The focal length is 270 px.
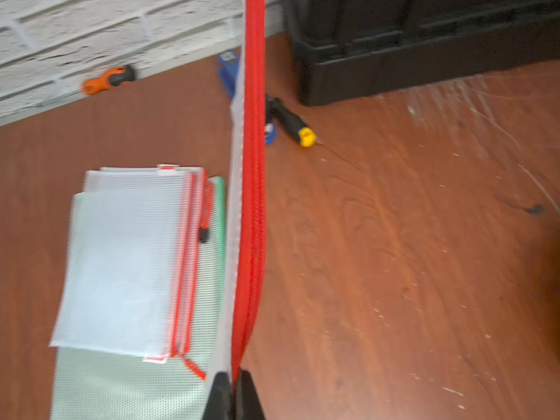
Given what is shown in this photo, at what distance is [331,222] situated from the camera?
15.10 inches

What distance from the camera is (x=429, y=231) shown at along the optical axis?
38.3 cm

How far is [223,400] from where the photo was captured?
72 mm

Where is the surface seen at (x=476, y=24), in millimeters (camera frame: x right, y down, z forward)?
(233, -209, 382)

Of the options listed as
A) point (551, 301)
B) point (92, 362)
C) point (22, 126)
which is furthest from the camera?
point (22, 126)

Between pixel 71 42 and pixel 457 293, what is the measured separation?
2.195 feet

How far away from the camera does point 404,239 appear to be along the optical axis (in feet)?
1.243

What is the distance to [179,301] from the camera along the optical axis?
342 mm

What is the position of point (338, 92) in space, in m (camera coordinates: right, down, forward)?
(0.081, -0.159, 0.419)

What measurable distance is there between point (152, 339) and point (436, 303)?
0.356 m

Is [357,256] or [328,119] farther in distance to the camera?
[328,119]

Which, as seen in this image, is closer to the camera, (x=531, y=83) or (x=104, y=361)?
(x=104, y=361)

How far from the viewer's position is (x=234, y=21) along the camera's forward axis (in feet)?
1.542

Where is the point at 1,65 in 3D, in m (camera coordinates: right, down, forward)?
(-0.474, -0.233, 0.402)

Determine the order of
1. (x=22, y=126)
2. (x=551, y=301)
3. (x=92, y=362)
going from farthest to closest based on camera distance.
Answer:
(x=22, y=126) > (x=551, y=301) > (x=92, y=362)

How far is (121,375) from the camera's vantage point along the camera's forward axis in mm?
316

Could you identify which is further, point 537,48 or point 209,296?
point 537,48

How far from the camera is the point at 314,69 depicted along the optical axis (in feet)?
1.208

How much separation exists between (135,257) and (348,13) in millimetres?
387

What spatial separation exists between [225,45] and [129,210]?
0.321 metres

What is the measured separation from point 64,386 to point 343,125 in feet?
1.690

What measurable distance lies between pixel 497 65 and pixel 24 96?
0.775 m

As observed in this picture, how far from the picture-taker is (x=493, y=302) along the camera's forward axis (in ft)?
1.178
